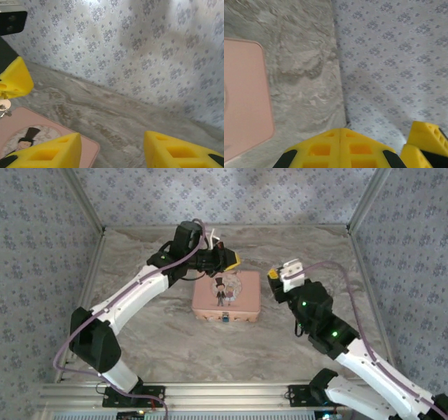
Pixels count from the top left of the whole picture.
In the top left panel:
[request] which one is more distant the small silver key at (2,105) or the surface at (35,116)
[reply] Farther: the surface at (35,116)
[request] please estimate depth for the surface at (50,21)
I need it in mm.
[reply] I'd estimate 604 mm.
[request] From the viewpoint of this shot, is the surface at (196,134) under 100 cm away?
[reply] Yes.
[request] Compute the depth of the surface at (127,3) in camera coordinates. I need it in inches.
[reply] Around 19.0 in.
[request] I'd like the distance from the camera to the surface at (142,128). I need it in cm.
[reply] Maybe 52.2 cm.
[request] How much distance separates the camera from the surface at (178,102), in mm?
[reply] I'd say 593 mm.
